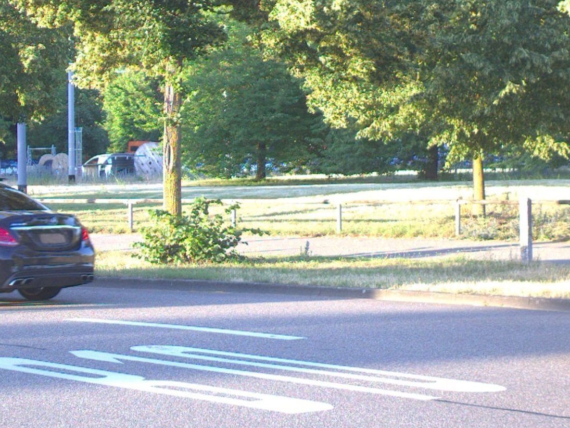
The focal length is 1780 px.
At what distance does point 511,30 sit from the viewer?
99.6 ft

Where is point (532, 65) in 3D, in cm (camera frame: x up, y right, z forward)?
(249, 421, 3047)

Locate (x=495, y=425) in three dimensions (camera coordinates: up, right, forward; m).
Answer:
(-1.24, 1.25, 10.63)

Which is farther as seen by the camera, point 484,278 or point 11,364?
point 484,278

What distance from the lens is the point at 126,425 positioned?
10.4 m

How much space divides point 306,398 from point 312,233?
20110 millimetres

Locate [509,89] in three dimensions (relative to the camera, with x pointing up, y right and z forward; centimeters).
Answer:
(210, 380, 3033)

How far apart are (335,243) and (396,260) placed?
4389 mm

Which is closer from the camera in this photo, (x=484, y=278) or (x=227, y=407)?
(x=227, y=407)

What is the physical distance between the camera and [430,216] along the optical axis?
3442cm

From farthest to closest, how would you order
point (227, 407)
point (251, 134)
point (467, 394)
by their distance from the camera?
1. point (251, 134)
2. point (467, 394)
3. point (227, 407)

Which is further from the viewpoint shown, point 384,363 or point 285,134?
point 285,134

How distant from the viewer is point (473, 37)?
30.8 meters

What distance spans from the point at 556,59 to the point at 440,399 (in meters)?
19.1

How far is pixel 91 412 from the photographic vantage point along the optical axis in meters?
10.8

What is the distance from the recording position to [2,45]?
3803cm

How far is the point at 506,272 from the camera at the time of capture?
23.1 meters

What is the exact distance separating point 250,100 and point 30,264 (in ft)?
171

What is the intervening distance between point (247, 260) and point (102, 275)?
658 cm

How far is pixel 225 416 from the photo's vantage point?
10.7m

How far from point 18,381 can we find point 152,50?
52.5 feet

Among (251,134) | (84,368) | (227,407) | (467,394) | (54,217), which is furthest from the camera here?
(251,134)

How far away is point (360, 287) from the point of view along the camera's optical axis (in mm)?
21127
